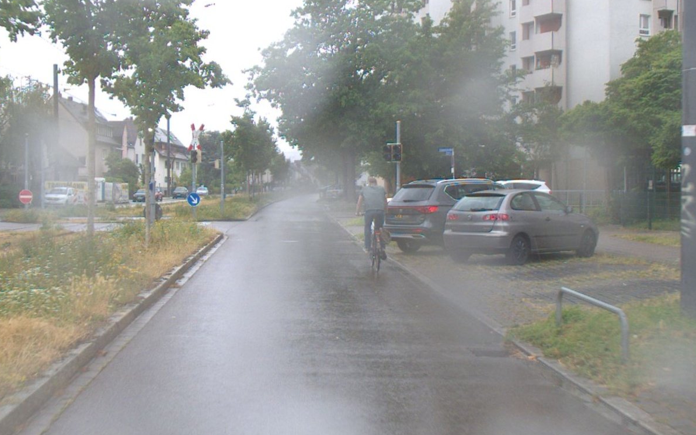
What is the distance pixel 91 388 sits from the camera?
708 centimetres

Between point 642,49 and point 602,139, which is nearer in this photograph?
point 602,139

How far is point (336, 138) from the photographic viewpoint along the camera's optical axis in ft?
205

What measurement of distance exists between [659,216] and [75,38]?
19880 mm

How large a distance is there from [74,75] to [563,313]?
7756mm

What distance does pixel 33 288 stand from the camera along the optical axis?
410 inches

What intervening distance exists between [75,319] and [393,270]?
31.6 feet

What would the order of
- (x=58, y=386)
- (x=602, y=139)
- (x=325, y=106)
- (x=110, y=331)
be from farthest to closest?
(x=325, y=106) → (x=602, y=139) → (x=110, y=331) → (x=58, y=386)

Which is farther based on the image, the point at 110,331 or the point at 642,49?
the point at 642,49

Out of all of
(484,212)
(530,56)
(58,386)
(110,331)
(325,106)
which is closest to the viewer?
(58,386)

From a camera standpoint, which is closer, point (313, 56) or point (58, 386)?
point (58, 386)

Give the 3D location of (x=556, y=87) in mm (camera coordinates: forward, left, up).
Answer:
(74457, -16275, 9716)

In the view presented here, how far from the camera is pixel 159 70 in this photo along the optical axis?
61.7 ft

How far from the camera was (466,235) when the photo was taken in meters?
18.9

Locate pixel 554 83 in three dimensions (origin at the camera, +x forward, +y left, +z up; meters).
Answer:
(69.56, -15.07, 9.34)

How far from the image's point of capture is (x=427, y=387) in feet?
24.7

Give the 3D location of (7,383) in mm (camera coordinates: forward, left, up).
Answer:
(6191, 2262, -1053)

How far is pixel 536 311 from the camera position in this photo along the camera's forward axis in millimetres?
12015

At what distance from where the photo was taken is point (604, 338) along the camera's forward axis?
30.3ft

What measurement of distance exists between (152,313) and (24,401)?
5.15m

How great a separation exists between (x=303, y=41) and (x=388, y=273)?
43628 mm

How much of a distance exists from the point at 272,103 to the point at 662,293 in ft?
155

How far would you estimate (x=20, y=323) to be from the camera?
8.03 metres
